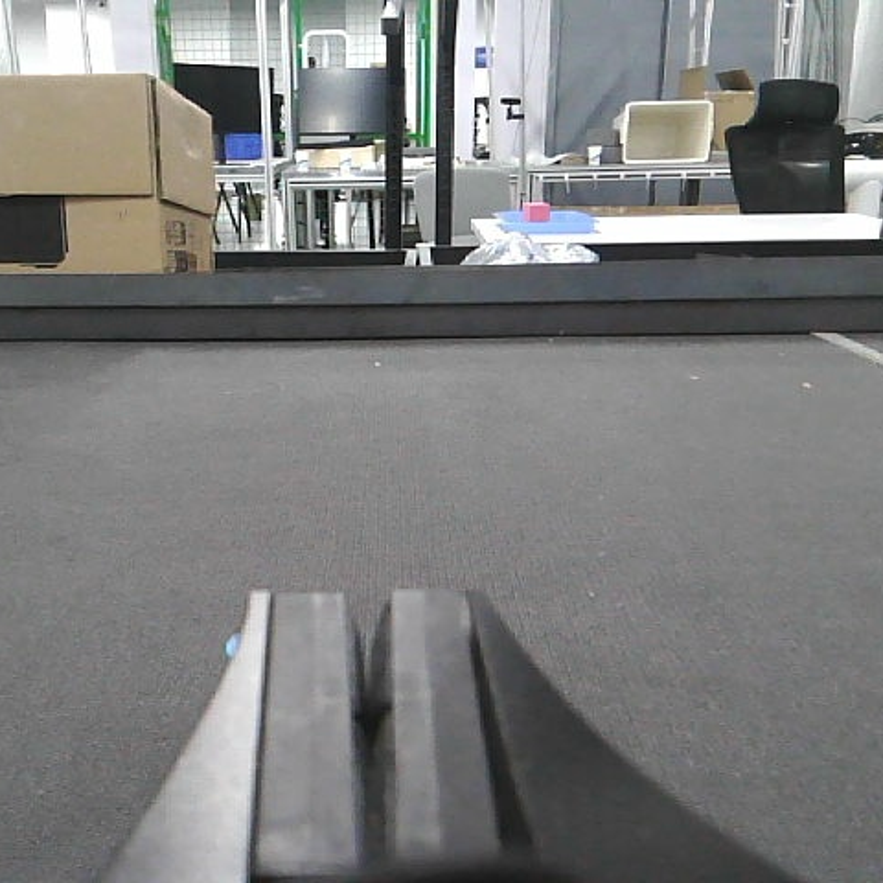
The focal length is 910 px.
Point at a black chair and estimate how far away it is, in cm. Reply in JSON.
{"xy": [790, 126], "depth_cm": 282.0}
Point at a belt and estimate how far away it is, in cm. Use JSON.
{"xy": [606, 479], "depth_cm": 61.3}
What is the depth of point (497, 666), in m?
0.098
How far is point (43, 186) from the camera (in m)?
1.032
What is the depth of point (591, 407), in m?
0.759
